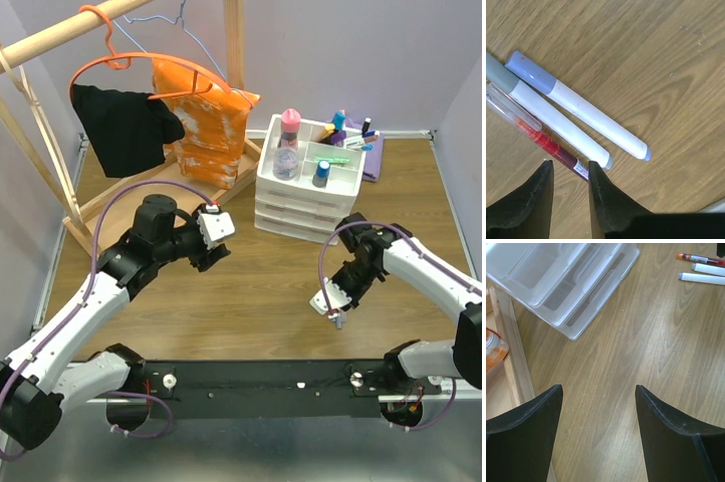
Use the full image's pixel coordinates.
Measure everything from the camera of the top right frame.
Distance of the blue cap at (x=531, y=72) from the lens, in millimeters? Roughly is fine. 158 mm
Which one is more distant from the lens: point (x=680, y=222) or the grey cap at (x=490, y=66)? The grey cap at (x=490, y=66)
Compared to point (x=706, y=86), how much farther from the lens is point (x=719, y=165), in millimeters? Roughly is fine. 42 mm
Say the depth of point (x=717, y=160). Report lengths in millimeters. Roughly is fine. 237 mm
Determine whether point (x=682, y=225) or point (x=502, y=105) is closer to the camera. Point (x=682, y=225)
